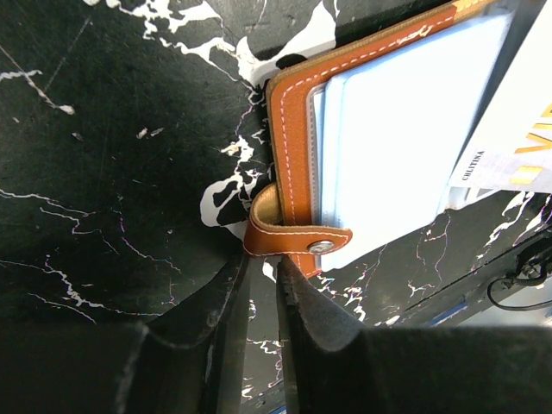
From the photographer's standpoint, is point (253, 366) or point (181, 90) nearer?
point (181, 90)

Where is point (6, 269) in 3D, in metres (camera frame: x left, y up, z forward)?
(0.077, -0.018, 0.104)

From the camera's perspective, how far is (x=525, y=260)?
0.328 m

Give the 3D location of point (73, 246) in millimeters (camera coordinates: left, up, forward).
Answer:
(60, -12, 108)

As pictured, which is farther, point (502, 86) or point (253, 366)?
point (253, 366)

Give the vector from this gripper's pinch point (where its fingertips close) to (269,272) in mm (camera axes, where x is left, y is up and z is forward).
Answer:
(-3, -10, 16)

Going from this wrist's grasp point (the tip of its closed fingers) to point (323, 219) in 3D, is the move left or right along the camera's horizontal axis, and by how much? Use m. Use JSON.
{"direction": "right", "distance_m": 0.023}

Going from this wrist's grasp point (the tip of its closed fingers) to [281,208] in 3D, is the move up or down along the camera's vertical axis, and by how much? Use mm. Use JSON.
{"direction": "up", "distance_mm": 19}

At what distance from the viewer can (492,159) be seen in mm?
142

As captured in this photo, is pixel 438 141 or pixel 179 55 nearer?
pixel 179 55

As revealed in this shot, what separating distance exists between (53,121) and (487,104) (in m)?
0.127

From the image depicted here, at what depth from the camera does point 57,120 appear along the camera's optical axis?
0.082 metres

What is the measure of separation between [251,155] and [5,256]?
0.075 m

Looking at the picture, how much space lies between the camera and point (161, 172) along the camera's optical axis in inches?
4.10

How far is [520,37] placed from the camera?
109 mm

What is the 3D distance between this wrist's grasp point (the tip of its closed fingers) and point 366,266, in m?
0.079

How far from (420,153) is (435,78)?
29 millimetres

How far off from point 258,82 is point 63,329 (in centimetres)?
7.9

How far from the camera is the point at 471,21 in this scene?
10.3 cm

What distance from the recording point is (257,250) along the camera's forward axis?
0.423ft

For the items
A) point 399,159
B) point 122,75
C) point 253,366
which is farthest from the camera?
point 253,366

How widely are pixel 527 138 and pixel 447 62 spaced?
5.3 centimetres

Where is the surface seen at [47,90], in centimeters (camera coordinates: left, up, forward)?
(4.8, 2.5, 7.7)

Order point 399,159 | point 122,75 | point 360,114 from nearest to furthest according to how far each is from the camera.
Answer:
point 122,75
point 360,114
point 399,159

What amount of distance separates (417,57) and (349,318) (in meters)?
0.070

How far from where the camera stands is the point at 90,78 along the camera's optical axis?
7.9cm

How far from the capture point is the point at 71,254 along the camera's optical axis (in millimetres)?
110
